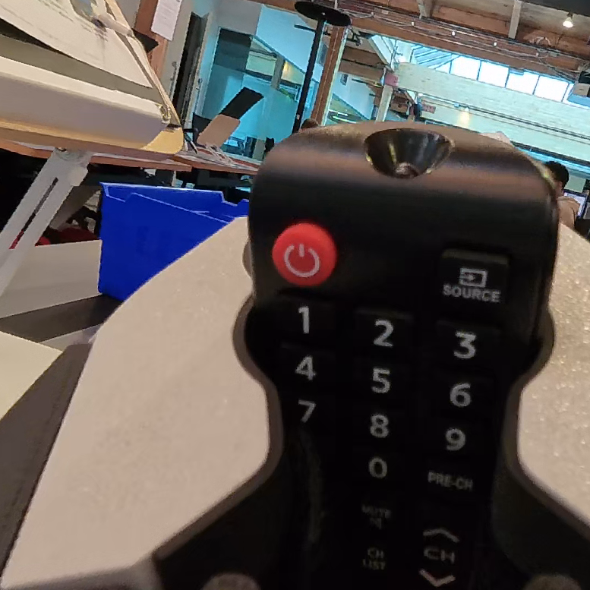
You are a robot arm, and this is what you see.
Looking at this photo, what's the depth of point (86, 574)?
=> It's about 6.7 centimeters away.
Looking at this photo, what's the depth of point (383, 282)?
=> It's about 8.4 centimeters away.
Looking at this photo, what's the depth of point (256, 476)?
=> It's about 7.3 centimeters away.
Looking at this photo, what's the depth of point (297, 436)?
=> It's about 9.8 centimeters away.
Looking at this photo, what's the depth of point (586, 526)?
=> It's about 6.2 centimeters away.
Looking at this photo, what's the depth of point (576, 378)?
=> It's about 7.8 centimeters away.
